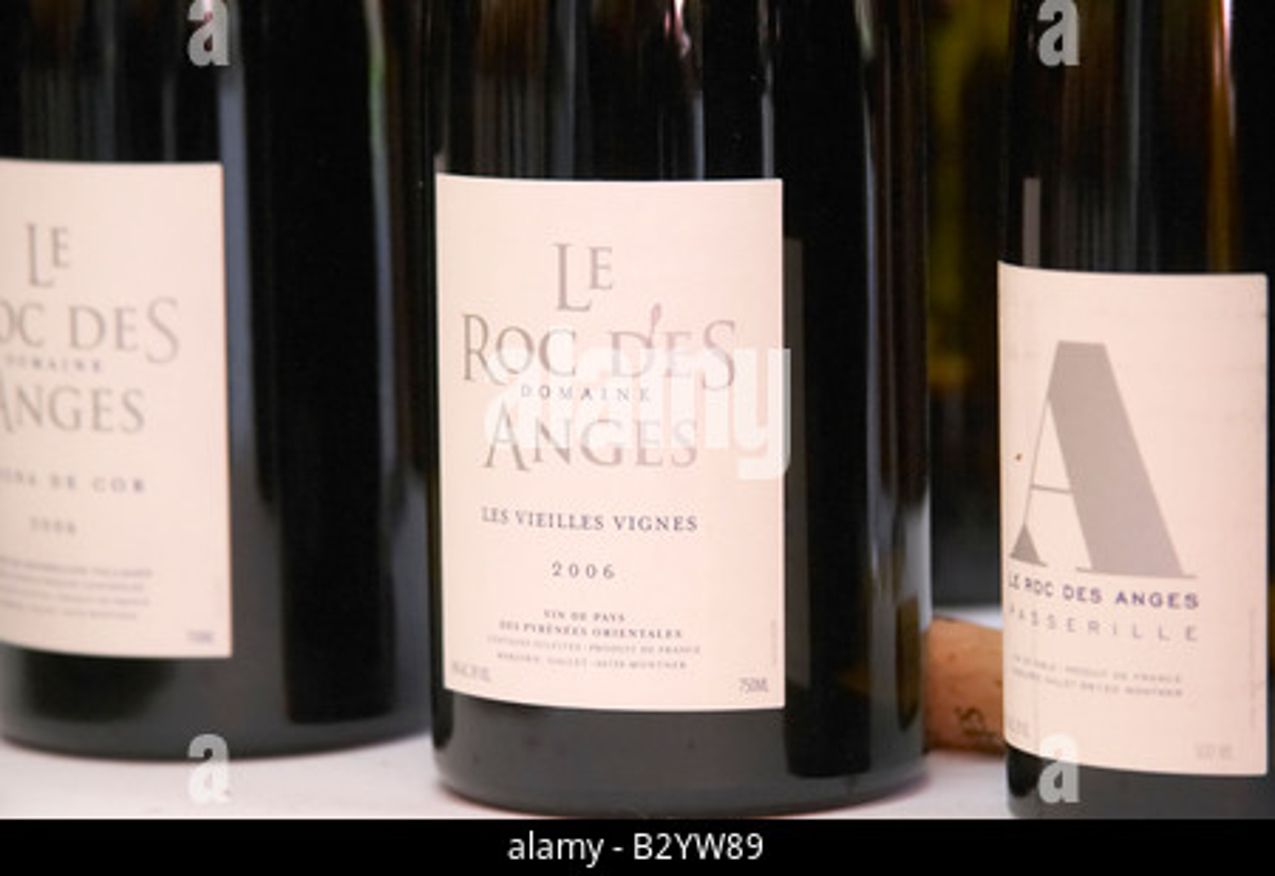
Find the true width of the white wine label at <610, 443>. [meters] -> 0.060 meters
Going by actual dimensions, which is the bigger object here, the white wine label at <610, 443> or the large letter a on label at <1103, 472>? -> The white wine label
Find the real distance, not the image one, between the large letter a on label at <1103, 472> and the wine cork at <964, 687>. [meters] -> 0.092 meters
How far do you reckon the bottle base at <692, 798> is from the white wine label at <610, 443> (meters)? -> 0.064 meters
